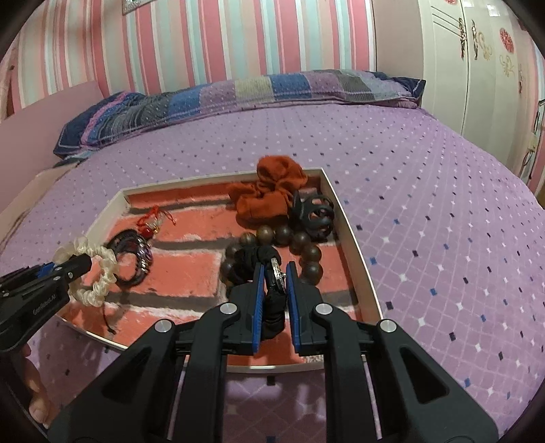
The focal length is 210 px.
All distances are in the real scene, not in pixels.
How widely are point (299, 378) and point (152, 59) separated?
1895 millimetres

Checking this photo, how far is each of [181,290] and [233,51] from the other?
5.168 ft

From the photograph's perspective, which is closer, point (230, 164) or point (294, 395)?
point (294, 395)

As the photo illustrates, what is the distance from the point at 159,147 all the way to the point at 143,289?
1.707 ft

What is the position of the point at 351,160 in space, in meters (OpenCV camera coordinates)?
(0.147, -0.105, 0.364)

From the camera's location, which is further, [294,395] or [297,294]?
[294,395]

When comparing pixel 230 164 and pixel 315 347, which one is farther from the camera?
pixel 230 164

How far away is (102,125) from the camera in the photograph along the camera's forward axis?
0.846 m

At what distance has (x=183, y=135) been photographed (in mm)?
636

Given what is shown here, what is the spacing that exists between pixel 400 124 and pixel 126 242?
0.781 m

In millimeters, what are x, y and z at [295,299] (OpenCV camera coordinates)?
(10, 35, 84)

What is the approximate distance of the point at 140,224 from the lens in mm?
249

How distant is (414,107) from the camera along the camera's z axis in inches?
31.92

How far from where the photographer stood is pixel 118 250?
8.27 inches

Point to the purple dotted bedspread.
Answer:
(443, 204)

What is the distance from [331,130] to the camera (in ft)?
1.674

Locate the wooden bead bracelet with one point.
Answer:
[300, 245]

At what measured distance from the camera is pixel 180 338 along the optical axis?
0.062m

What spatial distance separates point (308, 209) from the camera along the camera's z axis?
0.216 m
